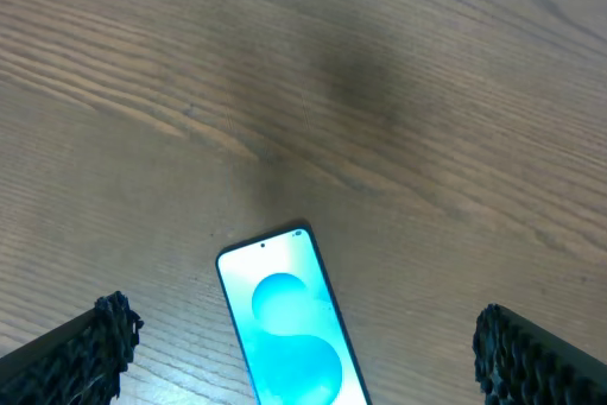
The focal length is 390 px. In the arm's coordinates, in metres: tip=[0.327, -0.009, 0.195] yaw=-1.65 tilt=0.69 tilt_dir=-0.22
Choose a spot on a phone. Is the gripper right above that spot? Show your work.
Phone: pixel (299, 359)
Spot straight below the gripper: (271, 296)
Error right in the picture ≈ 0.022 m
Error up in the picture ≈ -0.043 m
Picture right, in the arm's axes = (cos(yaw), sin(yaw)) = (cos(-1.65), sin(-1.65)) = (-0.079, -0.997)
Picture up, in the arm's axes = (-sin(yaw), cos(yaw)) = (0.997, -0.079)
Move = error right × picture right + error up × picture up = 0.022 × (-0.079, -0.997) + (-0.043) × (0.997, -0.079) = (-0.045, -0.019) m
New position = tip + move = (0.327, -0.009) + (-0.045, -0.019) = (0.282, -0.028) m
Distance to move = √((-0.045)² + (-0.019)²) = 0.049 m
Lined up (within 0.02 m)? 0.049 ≥ 0.02, so no
